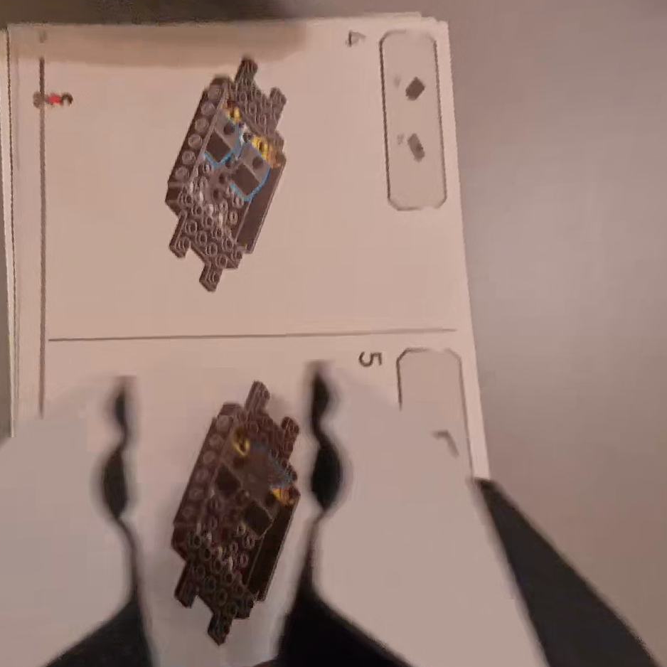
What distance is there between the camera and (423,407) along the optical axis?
0.553 ft

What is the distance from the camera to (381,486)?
0.297 feet

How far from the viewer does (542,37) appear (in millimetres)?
202

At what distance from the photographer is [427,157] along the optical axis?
186mm

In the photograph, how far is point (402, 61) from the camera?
19.1cm

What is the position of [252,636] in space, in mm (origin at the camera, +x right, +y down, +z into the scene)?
(-22, 82, 142)

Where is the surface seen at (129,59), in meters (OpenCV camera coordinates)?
(-0.062, -0.078, 0.172)

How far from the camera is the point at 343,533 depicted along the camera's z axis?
8.0cm

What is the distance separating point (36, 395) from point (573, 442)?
152 mm

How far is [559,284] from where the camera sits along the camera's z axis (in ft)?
0.611

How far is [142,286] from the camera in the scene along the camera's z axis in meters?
0.158

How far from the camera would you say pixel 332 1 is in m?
0.190

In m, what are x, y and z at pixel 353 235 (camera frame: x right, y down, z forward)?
(0.003, -0.026, 0.175)
